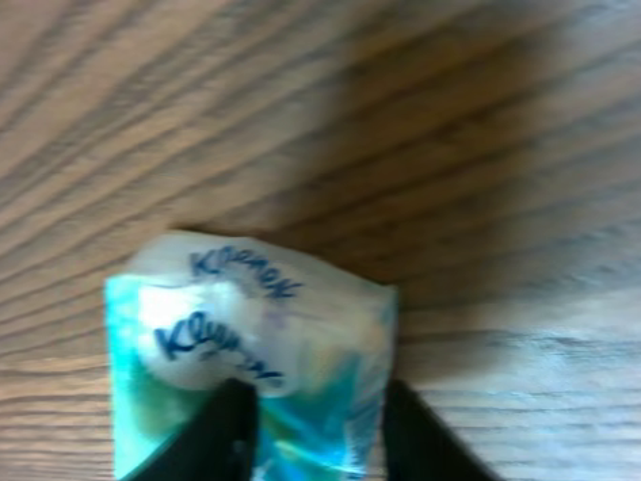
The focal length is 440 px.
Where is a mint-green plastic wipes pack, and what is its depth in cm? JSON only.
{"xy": [232, 306], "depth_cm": 8.3}
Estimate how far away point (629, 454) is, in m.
0.090
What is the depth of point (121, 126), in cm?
9.3
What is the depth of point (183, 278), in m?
0.087
